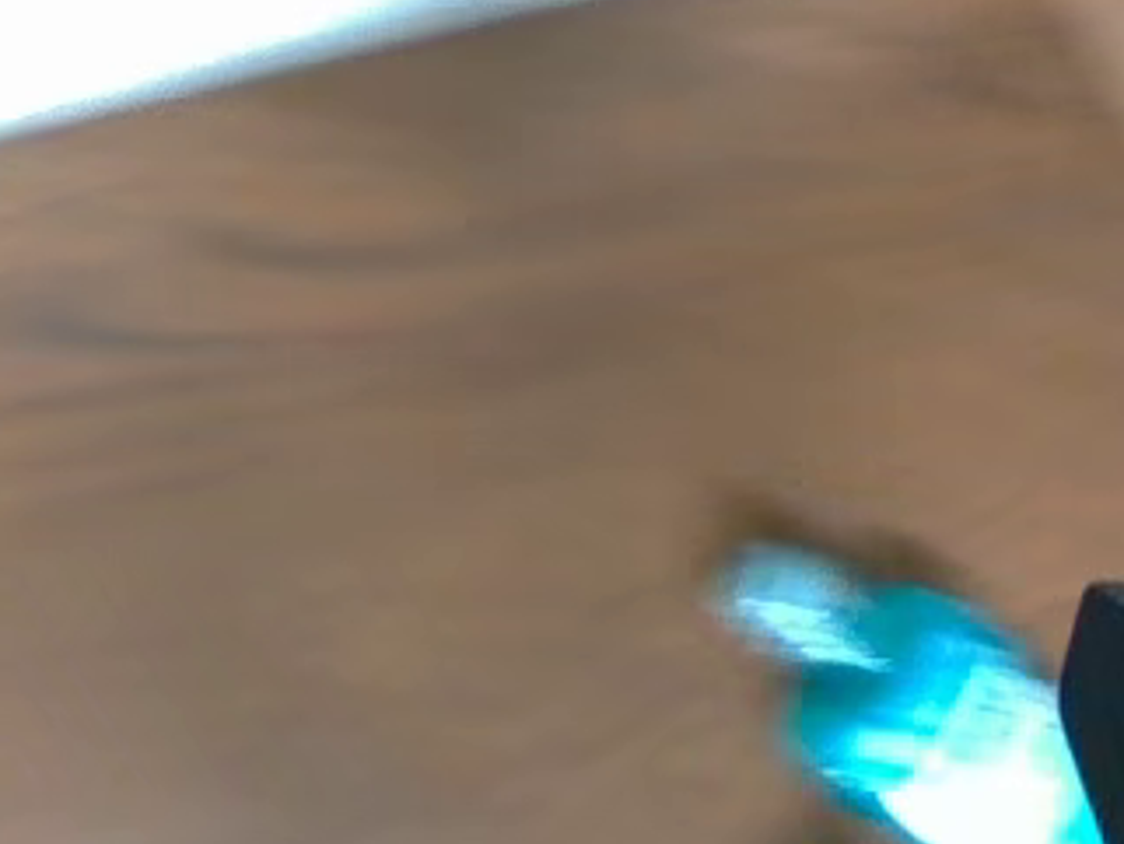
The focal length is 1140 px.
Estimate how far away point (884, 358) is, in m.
0.451
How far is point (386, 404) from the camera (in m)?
0.433
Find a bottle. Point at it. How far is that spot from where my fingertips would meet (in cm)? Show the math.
Where the fingertips would meet: pixel (453, 712), depth ≈ 9.5 cm
Bottle: pixel (922, 716), depth ≈ 36.0 cm
Forward = object depth − fingertip depth = 36.0 − 9.5 = 26.5 cm
Right of the fingertips ≈ 14.9 cm
Down from the fingertips ≈ 9.9 cm
Total distance = √(forward² + right² + down²) = √(26.5² + 14.9² + 9.9²) = 32.0 cm
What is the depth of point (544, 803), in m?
0.385
